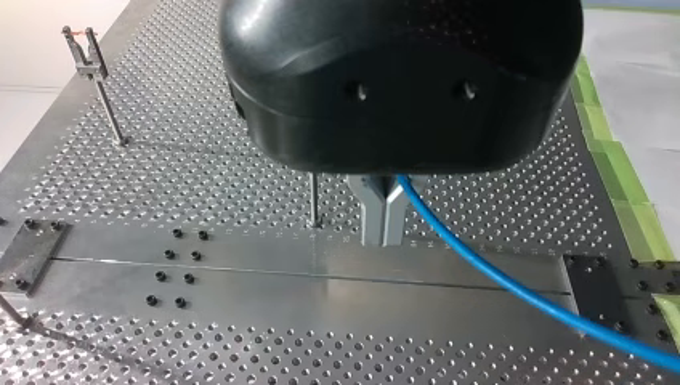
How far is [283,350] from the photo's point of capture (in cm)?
48.2

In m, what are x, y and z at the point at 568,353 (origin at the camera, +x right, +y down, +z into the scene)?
(0.222, 0.145, 0.487)

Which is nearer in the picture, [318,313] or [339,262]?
[318,313]

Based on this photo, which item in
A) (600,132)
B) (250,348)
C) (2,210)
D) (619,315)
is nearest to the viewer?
(250,348)

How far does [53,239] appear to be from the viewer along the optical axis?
0.56m

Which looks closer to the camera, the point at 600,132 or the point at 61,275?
the point at 61,275

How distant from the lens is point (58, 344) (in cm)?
47.9

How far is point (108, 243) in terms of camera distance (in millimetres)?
562

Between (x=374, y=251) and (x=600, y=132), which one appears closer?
(x=374, y=251)

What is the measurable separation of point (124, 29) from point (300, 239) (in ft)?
1.91

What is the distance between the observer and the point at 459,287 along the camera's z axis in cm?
53.4

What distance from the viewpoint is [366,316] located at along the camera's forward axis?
20.07 inches

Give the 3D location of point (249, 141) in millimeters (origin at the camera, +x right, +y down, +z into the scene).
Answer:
(-135, -93, 686)

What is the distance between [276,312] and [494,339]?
8.86 inches

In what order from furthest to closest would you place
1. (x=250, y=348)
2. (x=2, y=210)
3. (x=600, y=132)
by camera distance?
(x=600, y=132)
(x=2, y=210)
(x=250, y=348)

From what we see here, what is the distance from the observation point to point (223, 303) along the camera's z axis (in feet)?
1.69

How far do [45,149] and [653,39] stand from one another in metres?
1.03

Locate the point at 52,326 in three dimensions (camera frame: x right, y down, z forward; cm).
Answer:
(-29.4, 11.9, 49.0)

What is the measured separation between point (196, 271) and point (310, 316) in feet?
0.45

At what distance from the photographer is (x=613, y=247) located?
0.58 m

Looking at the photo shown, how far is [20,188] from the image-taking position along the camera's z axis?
61.4 centimetres

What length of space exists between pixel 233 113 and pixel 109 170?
190mm

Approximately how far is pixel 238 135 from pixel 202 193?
11.7cm
